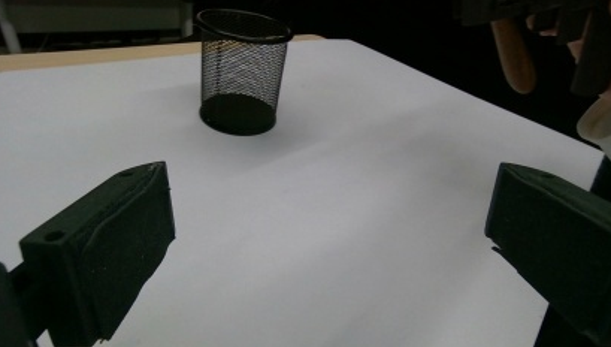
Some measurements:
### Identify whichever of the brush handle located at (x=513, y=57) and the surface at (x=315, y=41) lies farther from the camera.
The surface at (x=315, y=41).

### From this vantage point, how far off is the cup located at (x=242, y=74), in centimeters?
29.4 centimeters.

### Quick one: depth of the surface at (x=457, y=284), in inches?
9.3 inches.

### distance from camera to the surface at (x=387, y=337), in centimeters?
19.5 centimeters.

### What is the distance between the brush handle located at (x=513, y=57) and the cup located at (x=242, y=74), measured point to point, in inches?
8.9 inches.

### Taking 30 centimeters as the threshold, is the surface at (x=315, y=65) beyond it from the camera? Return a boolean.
True

